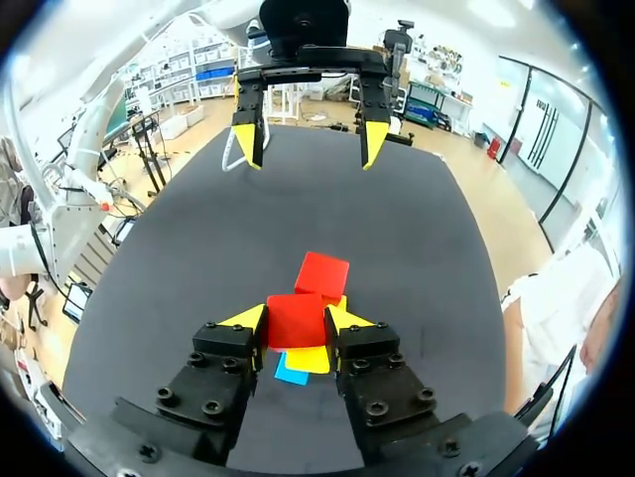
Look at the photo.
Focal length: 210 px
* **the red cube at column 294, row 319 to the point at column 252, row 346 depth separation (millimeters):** 27
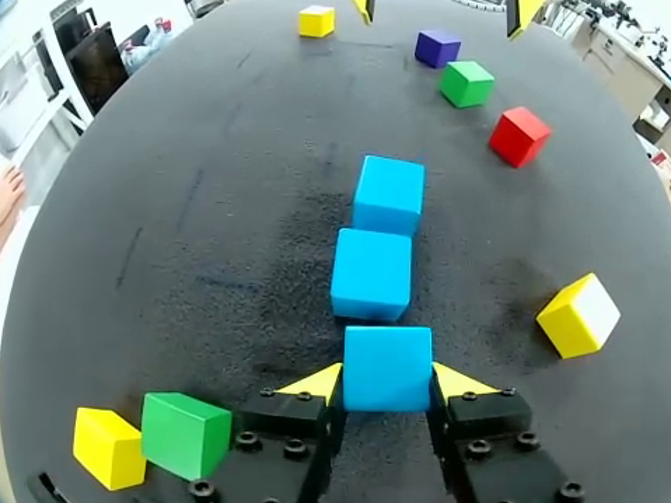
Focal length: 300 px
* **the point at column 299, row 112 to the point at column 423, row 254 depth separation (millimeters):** 53
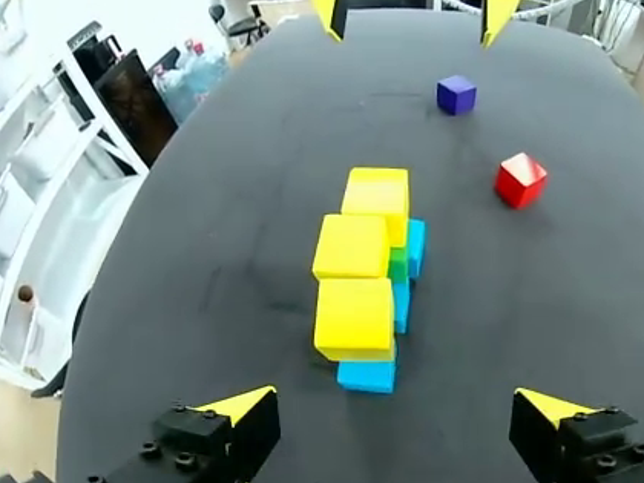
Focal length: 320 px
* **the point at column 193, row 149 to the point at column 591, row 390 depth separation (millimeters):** 242
